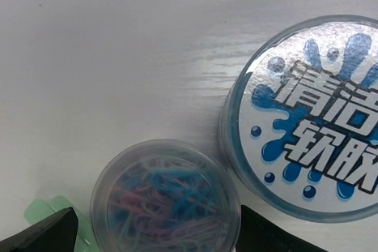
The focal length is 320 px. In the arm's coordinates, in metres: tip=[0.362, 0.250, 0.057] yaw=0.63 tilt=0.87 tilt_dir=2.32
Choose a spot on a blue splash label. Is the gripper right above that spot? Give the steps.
Blue splash label: at (325, 131)
Where the gripper would land: (153, 214)
Offset right in the image ≈ 0.062 m
Offset up in the image ≈ 0.032 m
Image right, in the arm's axes = (cos(yaw), sin(yaw)) = (cos(0.63), sin(0.63)) = (0.808, 0.589)
Image up, in the arm's axes = (-sin(yaw), cos(yaw)) = (-0.589, 0.808)
Move = offset right · image right + offset up · image up = 0.062 · (0.808, 0.589) + 0.032 · (-0.589, 0.808) = (0.031, 0.062) m
New position = tip + move = (0.362, 0.250) + (0.031, 0.062) = (0.393, 0.312) m
Distance to move = √(0.031² + 0.062²) = 0.069 m
Lined up (within 0.02 m)? 0.069 ≥ 0.02, so no
